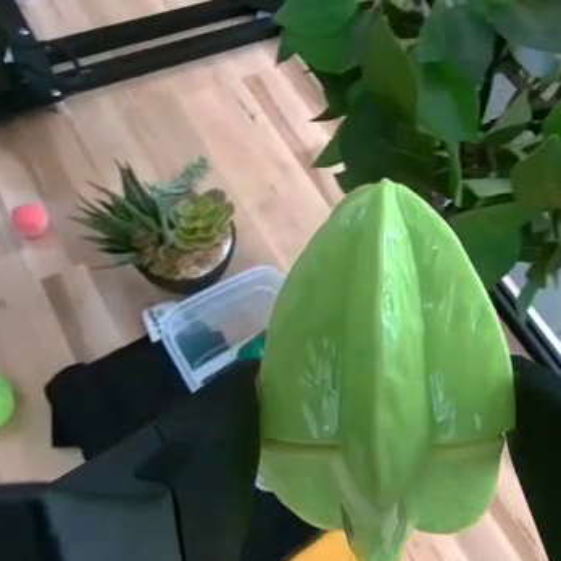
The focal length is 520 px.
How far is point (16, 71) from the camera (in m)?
0.586
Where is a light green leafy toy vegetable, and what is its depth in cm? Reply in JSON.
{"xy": [387, 395], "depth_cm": 8.6}
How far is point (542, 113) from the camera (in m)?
0.180
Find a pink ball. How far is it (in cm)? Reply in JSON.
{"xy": [29, 211], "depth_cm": 52.4}
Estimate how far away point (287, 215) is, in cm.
60.4
